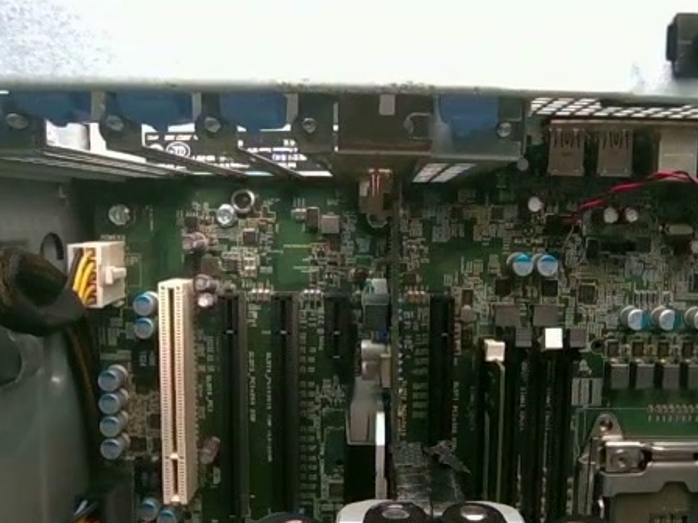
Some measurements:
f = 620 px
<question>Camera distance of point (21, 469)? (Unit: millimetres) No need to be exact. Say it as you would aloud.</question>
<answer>two hundred twelve millimetres</answer>
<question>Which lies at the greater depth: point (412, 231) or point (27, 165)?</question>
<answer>point (412, 231)</answer>
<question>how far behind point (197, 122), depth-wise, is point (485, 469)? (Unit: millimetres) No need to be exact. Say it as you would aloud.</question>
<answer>one hundred eight millimetres</answer>
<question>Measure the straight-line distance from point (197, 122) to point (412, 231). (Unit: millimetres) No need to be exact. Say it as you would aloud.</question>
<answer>one hundred twenty-three millimetres</answer>
